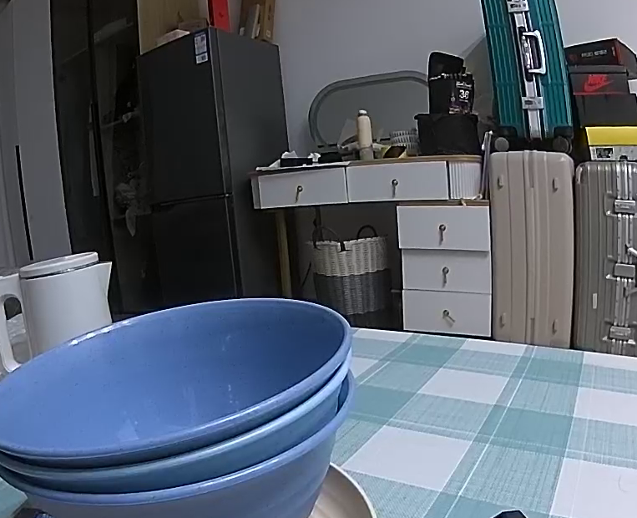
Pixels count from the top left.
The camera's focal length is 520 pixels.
<question>Please tell me the depth of pixel (525, 381) as seen from the camera.</question>
<answer>0.53 m</answer>
<question>Could you work out the distance between pixel (403, 119) and pixel (396, 93)?</question>
<answer>0.14 m</answer>
<question>how far between pixel (525, 381) and pixel (290, 20)</question>
<answer>2.71 m</answer>
<question>Estimate, in the real 3D scene, the distance from pixel (130, 109) to pixel (224, 234).</question>
<answer>1.05 m</answer>
<question>Work out how far pixel (290, 20) is from the camera's viewpoint.</question>
<answer>2.74 m</answer>
<question>Give me the range from the camera to pixel (396, 93).</question>
<answer>2.47 m</answer>
